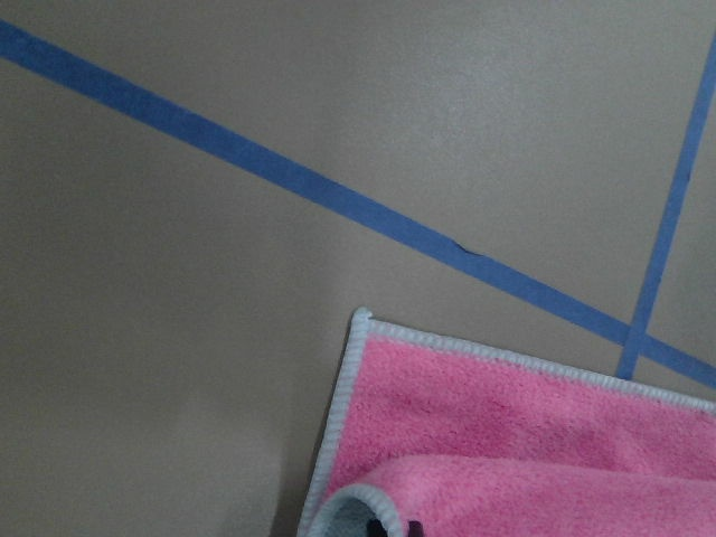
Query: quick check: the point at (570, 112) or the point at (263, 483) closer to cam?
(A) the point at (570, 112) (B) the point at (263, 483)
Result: (B) the point at (263, 483)
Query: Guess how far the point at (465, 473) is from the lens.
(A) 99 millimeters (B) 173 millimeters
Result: (B) 173 millimeters
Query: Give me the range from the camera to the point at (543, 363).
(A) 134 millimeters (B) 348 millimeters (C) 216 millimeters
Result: (C) 216 millimeters
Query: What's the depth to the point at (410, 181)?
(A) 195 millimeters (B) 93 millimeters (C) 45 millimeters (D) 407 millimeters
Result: (A) 195 millimeters
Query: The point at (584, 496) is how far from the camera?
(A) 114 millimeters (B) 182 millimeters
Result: (B) 182 millimeters
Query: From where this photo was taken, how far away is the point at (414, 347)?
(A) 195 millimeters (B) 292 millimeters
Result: (A) 195 millimeters
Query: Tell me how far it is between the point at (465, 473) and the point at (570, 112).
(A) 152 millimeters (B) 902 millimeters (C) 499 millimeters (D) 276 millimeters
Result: (A) 152 millimeters
